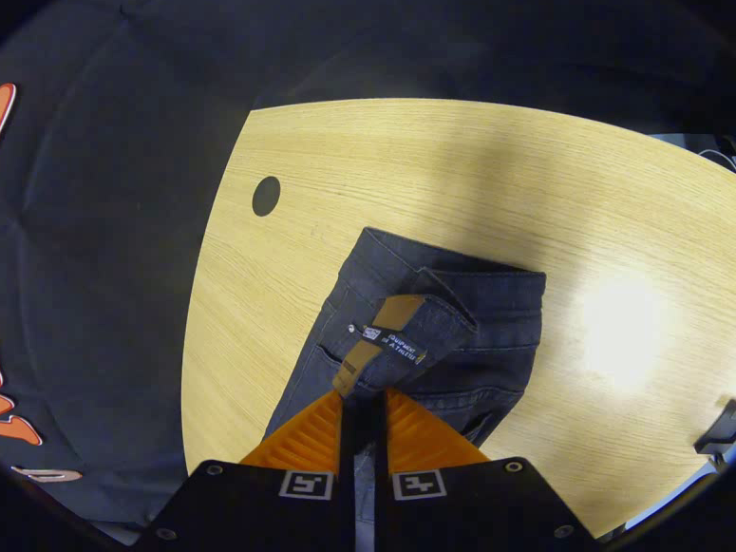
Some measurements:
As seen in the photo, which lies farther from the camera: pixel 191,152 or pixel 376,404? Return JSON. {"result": "pixel 191,152"}
